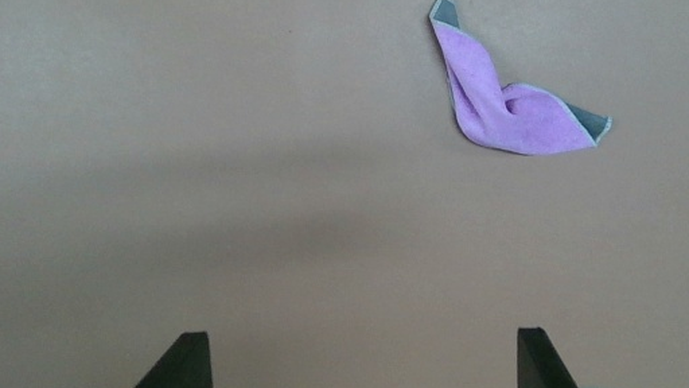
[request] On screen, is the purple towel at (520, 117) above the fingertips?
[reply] Yes.
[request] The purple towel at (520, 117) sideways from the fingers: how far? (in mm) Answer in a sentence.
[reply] To line the gripper up with the purple towel at (520, 117), it needs to move 142 millimetres to the right.
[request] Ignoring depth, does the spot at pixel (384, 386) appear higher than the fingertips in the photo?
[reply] No.
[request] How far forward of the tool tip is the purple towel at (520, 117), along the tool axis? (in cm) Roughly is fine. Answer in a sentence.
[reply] The purple towel at (520, 117) lies ahead of the gripper tips, along the gripper axis, by 40 centimetres.
